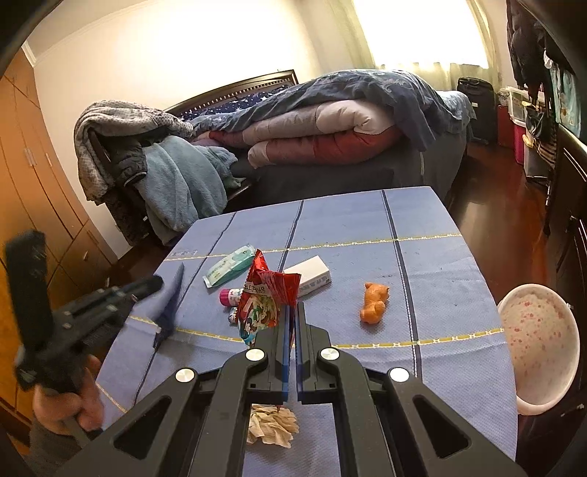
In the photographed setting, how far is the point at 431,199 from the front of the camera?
1.113ft

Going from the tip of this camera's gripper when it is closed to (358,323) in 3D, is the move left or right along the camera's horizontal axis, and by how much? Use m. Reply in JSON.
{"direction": "right", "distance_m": 0.071}

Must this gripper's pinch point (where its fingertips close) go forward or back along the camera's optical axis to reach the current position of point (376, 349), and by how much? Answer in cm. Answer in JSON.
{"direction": "forward", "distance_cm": 6.2}

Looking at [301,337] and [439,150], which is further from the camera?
[439,150]

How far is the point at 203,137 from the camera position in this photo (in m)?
1.09

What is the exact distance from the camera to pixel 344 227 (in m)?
0.35

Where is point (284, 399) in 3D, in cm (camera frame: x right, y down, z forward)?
(-0.2, 5.1, 6.7)

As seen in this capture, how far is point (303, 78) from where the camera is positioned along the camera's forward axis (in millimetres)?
2419

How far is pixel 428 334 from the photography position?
0.18 meters

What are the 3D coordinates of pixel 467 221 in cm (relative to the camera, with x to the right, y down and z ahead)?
(94.9, -16.4, 91.7)

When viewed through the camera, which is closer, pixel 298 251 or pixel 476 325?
pixel 476 325

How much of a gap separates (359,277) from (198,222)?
0.45m

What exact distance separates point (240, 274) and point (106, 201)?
973mm

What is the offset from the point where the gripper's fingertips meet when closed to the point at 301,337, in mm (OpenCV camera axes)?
(4, -1, -39)

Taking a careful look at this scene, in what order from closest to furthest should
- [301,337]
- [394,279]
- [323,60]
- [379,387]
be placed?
[379,387] → [301,337] → [394,279] → [323,60]

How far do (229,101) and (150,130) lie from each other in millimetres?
1766

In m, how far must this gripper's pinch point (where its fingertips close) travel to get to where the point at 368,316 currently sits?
0.11

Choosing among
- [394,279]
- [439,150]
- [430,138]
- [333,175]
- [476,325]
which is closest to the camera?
[476,325]

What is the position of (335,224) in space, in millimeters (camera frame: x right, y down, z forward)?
(76, -47, 365)

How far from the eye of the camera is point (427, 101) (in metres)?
0.42

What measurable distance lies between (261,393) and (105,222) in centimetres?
236.8

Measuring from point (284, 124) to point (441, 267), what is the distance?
1.876 ft

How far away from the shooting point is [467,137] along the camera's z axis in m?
1.19

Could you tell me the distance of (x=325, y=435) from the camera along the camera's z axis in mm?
143

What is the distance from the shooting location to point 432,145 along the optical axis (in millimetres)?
583

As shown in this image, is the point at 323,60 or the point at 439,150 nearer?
the point at 439,150

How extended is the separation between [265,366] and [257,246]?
0.32 meters
